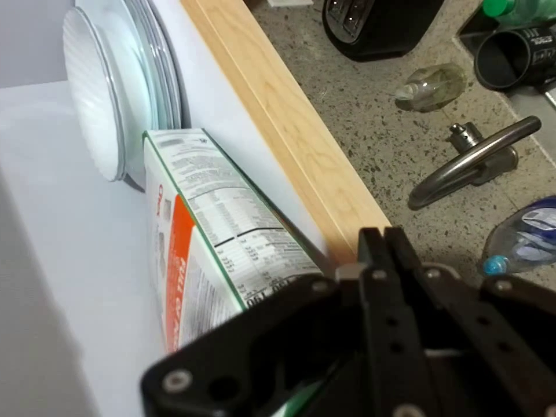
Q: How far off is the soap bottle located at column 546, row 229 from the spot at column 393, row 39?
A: 19.0 in.
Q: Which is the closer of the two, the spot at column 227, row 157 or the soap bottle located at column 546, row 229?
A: The spot at column 227, row 157.
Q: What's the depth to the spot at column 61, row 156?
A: 22.5 in.
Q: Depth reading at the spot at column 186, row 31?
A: 15.5 in.
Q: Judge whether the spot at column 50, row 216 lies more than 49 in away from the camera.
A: No.
